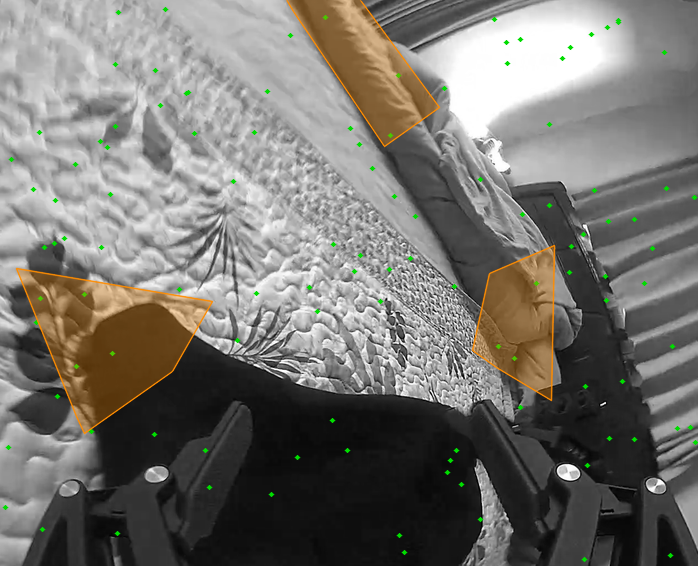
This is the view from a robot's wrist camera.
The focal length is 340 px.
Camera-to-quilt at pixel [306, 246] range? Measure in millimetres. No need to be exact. about 342 millimetres
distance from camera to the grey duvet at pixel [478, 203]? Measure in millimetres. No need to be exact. about 859 millimetres
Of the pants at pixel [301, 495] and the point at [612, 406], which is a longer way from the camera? the point at [612, 406]
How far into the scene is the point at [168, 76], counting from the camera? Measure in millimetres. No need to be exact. about 241 millimetres
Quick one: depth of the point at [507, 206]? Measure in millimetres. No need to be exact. about 967 millimetres
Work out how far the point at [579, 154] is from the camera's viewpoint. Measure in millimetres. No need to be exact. about 1696 millimetres
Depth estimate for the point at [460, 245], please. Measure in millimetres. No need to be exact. about 854 millimetres
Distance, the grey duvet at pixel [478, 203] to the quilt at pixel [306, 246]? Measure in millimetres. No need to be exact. about 675 millimetres
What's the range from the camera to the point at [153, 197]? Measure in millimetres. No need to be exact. about 192 millimetres
